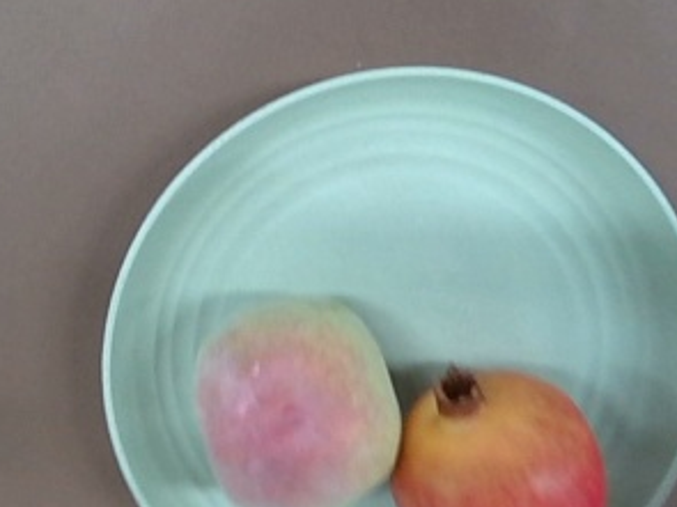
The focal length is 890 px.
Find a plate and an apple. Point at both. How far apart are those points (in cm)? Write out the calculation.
Plate: at (478, 212), depth ≈ 33.6 cm
Apple: at (501, 482), depth ≈ 29.3 cm
Offset across the image ≈ 9.5 cm
Depth offset = 33.6 - 29.3 = 4.3 cm
Distance = √(offset across the image² + depth offset²) = √(9.5² + 4.3²) = 10.4 cm
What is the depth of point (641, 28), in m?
0.324
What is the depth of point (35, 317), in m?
0.347
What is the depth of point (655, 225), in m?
0.316
